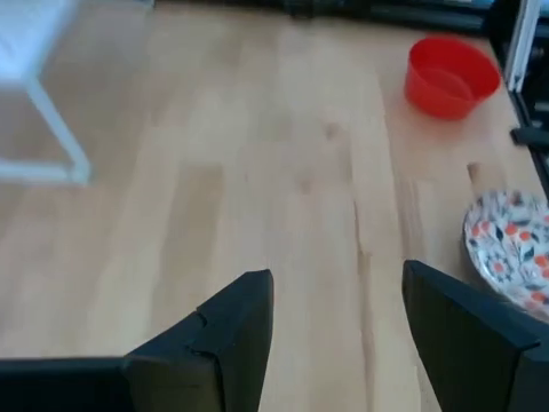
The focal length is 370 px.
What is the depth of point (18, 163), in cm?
37.2
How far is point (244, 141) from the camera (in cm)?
42.0
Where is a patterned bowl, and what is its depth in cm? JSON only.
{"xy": [530, 253], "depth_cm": 36.6}
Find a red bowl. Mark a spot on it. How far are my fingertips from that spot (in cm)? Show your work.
Where the fingertips would meet: pixel (334, 274), depth: about 11.0 cm
Red bowl: pixel (453, 76), depth: about 51.0 cm
Forward = object depth - fingertip depth = 51.0 - 11.0 = 40.0 cm
Right of the fingertips: about 20.2 cm
Down from the fingertips: about -20.4 cm
Straight-line distance = sqrt(forward^2 + right^2 + down^2) = sqrt(40.0^2 + 20.2^2 + (-20.4)^2) = 49.2 cm
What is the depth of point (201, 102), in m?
0.442
